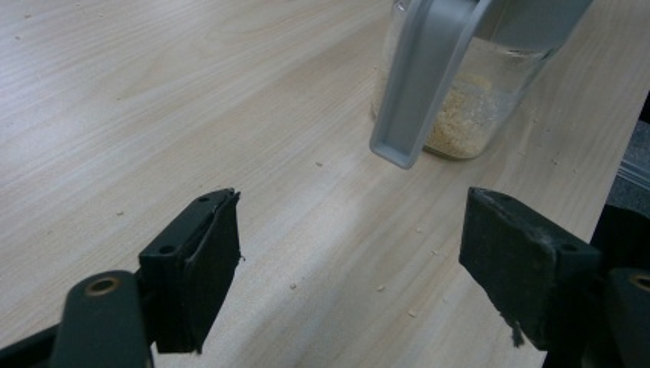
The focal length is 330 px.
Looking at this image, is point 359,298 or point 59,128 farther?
point 59,128

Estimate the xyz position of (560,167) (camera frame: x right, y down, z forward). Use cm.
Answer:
(13.2, -0.9, 18.5)

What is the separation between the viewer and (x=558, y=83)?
0.233 m

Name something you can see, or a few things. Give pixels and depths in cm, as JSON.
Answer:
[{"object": "jar", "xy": [471, 115], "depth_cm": 15.8}]

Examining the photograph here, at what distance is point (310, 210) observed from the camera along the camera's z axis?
158 mm

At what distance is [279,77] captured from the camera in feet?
0.709

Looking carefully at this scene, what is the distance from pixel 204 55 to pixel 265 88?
5.4 centimetres

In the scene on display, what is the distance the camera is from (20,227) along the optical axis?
0.144 metres

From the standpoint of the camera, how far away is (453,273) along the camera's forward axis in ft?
0.472

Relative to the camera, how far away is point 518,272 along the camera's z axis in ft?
0.244

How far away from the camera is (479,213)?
8.9cm

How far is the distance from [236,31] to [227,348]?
21.5cm

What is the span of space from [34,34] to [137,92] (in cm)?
10.2

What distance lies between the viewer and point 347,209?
16.0 cm

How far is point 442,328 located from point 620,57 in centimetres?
27.4

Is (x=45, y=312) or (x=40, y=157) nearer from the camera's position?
(x=45, y=312)

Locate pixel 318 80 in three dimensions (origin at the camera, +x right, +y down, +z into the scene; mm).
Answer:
(-5, -68, 217)
